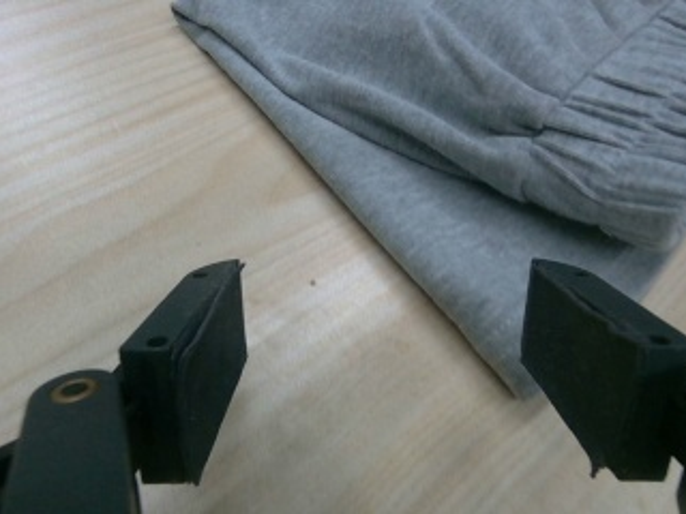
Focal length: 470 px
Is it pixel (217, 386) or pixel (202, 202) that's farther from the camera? I'd go with pixel (202, 202).
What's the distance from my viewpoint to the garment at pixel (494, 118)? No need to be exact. I'd say 6 inches.
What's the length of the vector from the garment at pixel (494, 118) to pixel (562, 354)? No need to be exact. I'd say 4 inches.
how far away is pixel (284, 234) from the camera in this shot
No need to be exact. It's roughly 6 inches from the lens.
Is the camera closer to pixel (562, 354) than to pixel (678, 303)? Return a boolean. true
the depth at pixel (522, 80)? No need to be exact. I'd estimate 6 inches.
